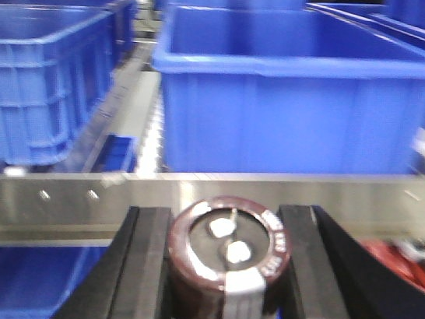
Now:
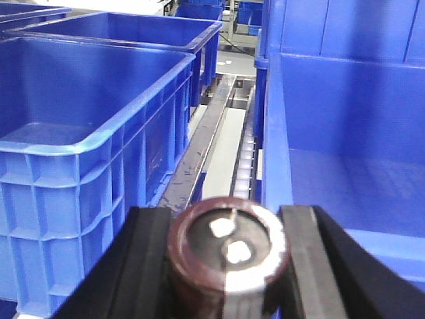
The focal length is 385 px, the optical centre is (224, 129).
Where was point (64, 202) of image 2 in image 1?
[34, 79]
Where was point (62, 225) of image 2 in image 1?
[35, 95]
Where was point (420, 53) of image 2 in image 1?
[276, 1]
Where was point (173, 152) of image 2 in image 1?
[102, 85]
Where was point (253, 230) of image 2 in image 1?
moved
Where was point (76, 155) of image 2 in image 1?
[40, 45]
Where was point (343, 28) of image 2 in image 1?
out of view
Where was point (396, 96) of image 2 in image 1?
[262, 33]
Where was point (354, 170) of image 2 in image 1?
hidden
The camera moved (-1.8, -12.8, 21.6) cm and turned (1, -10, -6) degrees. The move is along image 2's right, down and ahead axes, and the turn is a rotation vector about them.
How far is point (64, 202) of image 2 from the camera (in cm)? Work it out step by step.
Same point in image 1: (34, 79)
Lens distortion: small
With the camera's turn undone = (34, 79) rotated by (-1, 10, 6) degrees = (117, 74)
Disparity in y = 74 - 202 = -128 px
Pixels from centre = 74 - 129 = -55 px
Depth = (focal length × move down - pixels from centre × move ahead) / disparity = (385 × (-12.8) - (-55) × 21.6) / (-128) = (-4928 - (-1188)) / (-128) = -3740 / (-128) = 29.2 cm
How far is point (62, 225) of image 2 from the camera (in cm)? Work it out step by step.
Same point in image 1: (35, 95)
Lens distortion: small
With the camera's turn undone = (35, 95) rotated by (-1, 10, 6) degrees = (116, 89)
Disparity in y = 89 - 225 = -136 px
Pixels from centre = 89 - 129 = -40 px
Depth = (focal length × move down - pixels from centre × move ahead) / disparity = (385 × (-12.8) - (-40) × 21.6) / (-136) = (-4928 - (-864)) / (-136) = -4064 / (-136) = 29.9 cm
